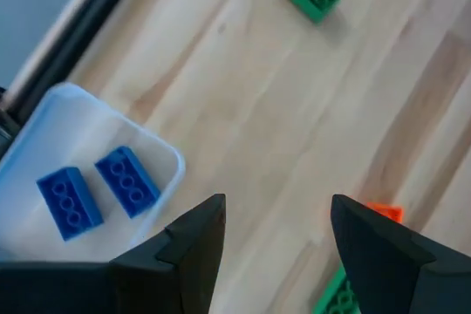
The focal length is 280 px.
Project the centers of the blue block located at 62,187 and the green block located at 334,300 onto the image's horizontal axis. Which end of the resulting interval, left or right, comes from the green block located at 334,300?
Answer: right
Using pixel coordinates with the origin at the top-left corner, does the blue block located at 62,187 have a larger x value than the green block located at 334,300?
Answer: no
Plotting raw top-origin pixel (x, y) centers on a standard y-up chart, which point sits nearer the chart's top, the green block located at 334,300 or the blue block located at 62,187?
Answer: the green block
